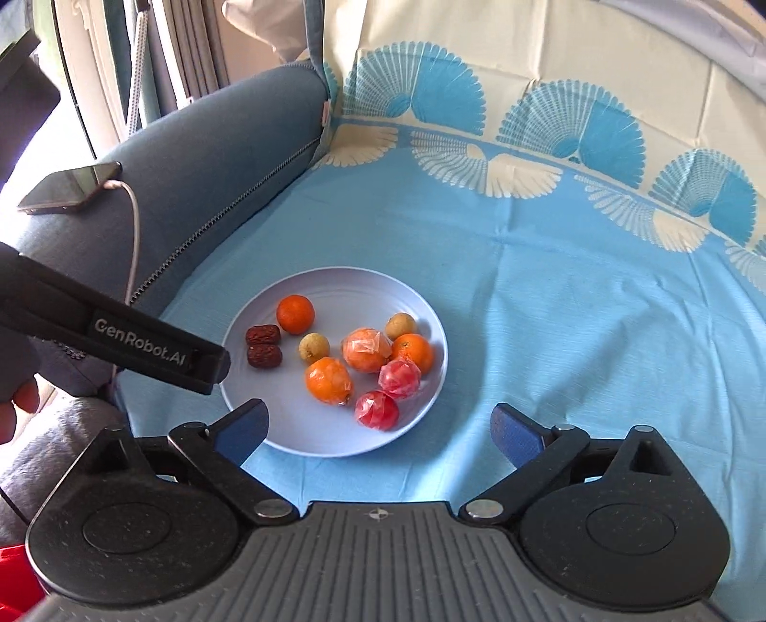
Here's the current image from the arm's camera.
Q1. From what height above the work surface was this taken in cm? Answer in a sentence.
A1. It's 26.7 centimeters up.

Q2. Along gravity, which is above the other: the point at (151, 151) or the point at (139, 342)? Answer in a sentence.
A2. The point at (139, 342) is higher.

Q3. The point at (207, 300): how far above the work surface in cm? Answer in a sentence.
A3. Its height is 1.6 centimeters.

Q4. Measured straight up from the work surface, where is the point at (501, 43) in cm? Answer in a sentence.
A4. It's 21.0 centimeters up.

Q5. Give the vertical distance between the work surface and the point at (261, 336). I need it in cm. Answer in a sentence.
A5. It's 2.2 centimeters up.

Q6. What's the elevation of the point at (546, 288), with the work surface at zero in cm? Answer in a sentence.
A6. Its height is 0.0 centimeters.

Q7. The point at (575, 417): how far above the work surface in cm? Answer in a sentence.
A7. It's 0.0 centimeters up.

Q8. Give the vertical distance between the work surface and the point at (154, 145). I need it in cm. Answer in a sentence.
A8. Its height is 15.5 centimeters.

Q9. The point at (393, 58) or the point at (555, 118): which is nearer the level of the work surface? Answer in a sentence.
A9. It's the point at (555, 118).

